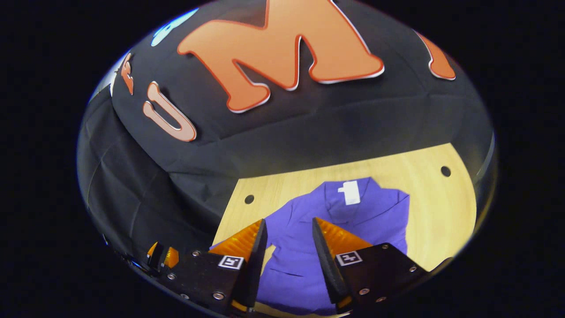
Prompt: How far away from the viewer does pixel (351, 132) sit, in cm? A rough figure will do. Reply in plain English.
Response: Pixel (351, 132) sits 36 centimeters from the camera.

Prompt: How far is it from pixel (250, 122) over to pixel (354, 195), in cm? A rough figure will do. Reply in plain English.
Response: The distance separating pixel (250, 122) and pixel (354, 195) is roughly 42 centimeters.

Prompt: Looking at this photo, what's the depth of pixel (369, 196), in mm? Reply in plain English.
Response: The camera is separated from pixel (369, 196) by 396 millimeters.

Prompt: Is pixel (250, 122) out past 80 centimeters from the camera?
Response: Nope.

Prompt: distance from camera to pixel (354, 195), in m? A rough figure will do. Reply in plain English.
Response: Seen from the camera, pixel (354, 195) lies at a depth of 0.43 meters.

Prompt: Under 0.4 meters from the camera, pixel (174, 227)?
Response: Nope.

